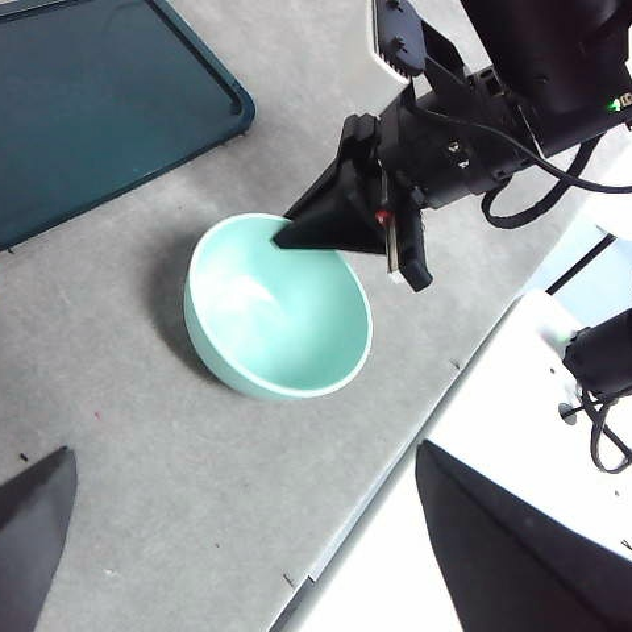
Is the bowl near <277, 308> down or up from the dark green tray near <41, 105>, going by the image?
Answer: down
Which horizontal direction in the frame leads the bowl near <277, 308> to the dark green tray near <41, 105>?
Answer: left
